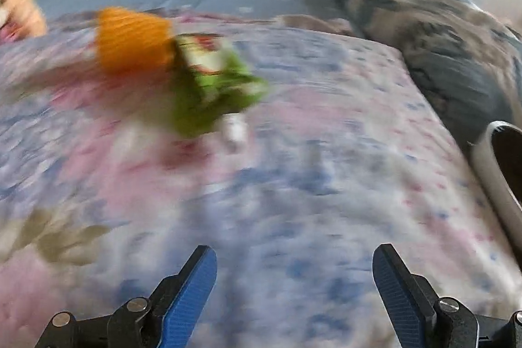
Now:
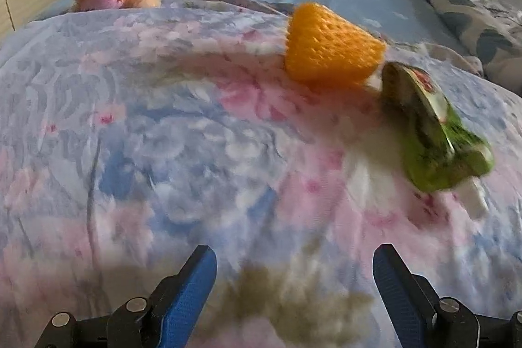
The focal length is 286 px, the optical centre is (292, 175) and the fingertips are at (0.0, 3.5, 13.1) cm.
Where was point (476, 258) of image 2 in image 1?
[238, 193]
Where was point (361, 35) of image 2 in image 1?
[144, 21]
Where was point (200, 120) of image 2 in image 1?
[34, 119]
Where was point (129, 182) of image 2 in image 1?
out of view
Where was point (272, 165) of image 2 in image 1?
[67, 140]
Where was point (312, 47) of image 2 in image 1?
[107, 43]
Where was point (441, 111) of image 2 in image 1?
[219, 63]
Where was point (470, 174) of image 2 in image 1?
[228, 111]
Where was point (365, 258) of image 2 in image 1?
[111, 199]
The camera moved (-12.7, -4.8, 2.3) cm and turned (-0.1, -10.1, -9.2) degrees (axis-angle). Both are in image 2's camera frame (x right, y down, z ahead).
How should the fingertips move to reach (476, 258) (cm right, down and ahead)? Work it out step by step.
Match in image 1: (238, 193)
Lens distortion: too large to triangulate
Depth by eye ≈ 15.6 cm
Right of the camera ≈ 12.4 cm
Down from the camera ≈ 5.5 cm
From the fingertips = (right, down, depth) - fingertips = (12.4, 5.5, 15.6) - (0.0, 3.5, 13.1) = (12.4, 2.0, 2.5) cm
Between the fingers? no
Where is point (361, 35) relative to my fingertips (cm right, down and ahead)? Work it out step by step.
Match in image 1: (144, 21)
Lens distortion: too large to triangulate
Depth by eye ≈ 20.6 cm
Right of the camera ≈ 5.5 cm
Down from the camera ≈ -11.3 cm
From the fingertips = (right, down, depth) - fingertips = (5.5, -11.3, 20.6) - (0.0, 3.5, 13.1) = (5.5, -14.8, 7.5) cm
Between the fingers? no
